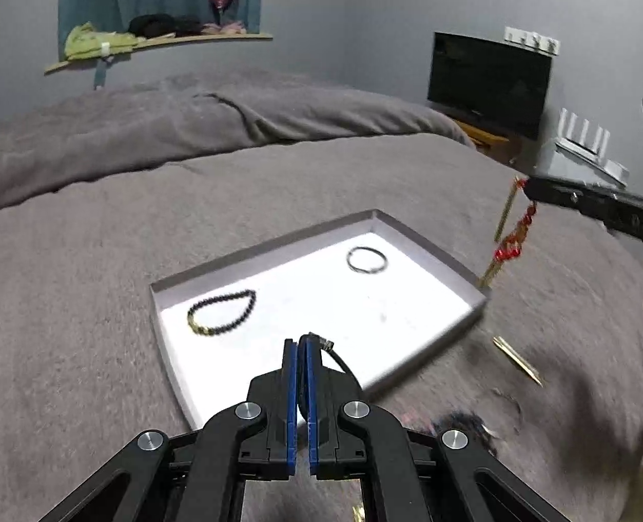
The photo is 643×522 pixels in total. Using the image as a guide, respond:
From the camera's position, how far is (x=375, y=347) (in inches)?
10.77

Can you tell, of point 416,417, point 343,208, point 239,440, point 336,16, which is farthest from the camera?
point 336,16

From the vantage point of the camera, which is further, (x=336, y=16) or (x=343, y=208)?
(x=336, y=16)

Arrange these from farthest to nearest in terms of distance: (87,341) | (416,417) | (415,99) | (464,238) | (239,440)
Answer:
(415,99) > (464,238) > (87,341) > (416,417) > (239,440)

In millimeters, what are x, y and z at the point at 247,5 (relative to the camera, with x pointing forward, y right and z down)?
(1708, -502, -1883)

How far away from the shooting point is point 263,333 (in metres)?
0.282

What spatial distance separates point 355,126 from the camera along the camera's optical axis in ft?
2.625

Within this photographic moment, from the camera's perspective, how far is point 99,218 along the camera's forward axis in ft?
1.394

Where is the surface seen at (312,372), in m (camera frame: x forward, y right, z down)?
(0.091, -0.002, 0.033)

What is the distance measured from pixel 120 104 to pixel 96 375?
35.70 inches

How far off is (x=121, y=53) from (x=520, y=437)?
2.400 metres

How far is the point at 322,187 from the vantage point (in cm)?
53.4

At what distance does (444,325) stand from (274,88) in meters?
0.845

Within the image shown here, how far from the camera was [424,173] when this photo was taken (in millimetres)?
634

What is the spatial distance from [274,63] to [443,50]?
1.261 m

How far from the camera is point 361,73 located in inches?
86.27

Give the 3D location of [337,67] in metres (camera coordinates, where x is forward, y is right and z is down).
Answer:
(2.307, 0.159, -1.631)

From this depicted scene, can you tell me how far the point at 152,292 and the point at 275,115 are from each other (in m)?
0.572

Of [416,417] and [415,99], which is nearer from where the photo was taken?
[416,417]

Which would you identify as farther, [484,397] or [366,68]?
[366,68]

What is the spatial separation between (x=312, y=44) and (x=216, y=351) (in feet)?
8.432

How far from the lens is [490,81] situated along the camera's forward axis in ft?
4.091

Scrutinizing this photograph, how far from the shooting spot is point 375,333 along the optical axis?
0.940 feet
